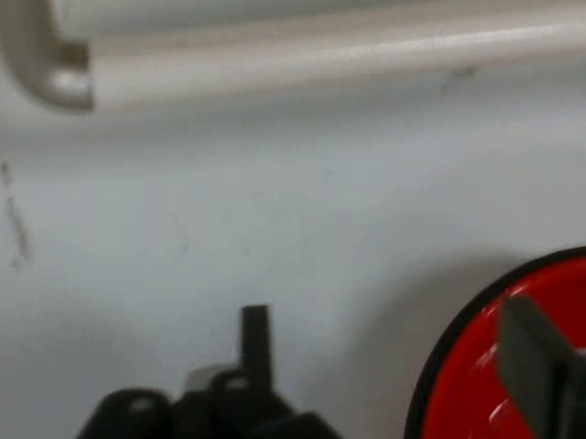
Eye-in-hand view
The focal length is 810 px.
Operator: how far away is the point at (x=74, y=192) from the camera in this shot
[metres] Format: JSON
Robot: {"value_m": 0.270}
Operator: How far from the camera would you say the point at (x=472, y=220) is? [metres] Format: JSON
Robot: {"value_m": 0.283}
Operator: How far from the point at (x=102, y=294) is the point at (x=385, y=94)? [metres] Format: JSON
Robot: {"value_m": 0.118}
